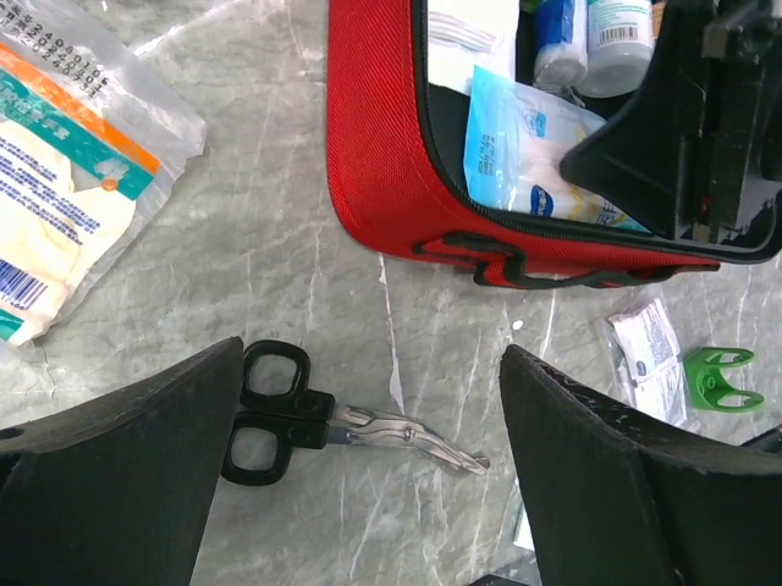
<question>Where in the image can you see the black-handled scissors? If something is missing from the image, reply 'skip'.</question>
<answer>275,414</answer>
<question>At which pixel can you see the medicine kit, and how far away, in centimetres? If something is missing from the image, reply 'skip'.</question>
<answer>380,160, 18.7 cm</answer>
